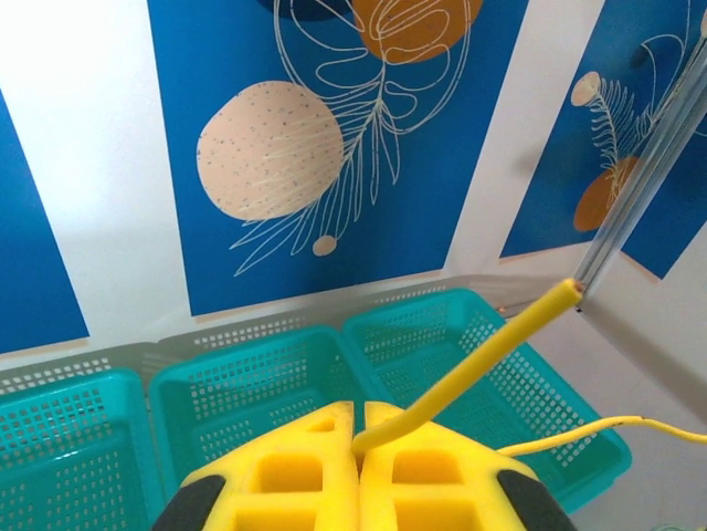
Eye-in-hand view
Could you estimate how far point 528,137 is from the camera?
Approx. 64.6cm.
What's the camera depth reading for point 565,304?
Approx. 5.0cm.
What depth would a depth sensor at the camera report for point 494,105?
Approx. 58.2cm.
